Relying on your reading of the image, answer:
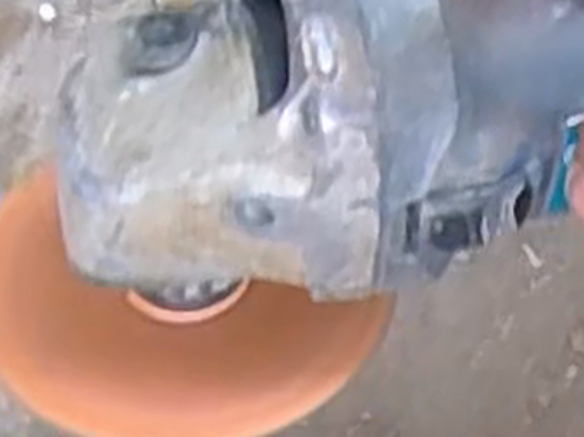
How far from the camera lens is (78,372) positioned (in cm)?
32.2

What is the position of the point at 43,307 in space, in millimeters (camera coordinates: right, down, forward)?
(-58, 21, 330)

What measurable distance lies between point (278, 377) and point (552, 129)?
0.089 metres

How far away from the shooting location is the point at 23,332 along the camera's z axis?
0.325 m

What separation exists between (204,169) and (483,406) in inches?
9.94

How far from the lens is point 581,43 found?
11.15 inches

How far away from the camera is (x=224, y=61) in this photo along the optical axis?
289mm

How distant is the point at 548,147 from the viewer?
0.286m

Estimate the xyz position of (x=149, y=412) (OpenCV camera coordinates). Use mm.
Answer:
(-32, 44, 317)

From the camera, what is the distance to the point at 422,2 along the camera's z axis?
27.7 cm

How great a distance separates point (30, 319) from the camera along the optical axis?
32.7 centimetres

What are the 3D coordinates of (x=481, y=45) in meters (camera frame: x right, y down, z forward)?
(0.039, -0.036, 0.280)

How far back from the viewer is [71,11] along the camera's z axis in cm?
60.4

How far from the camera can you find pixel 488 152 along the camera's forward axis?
0.282 metres
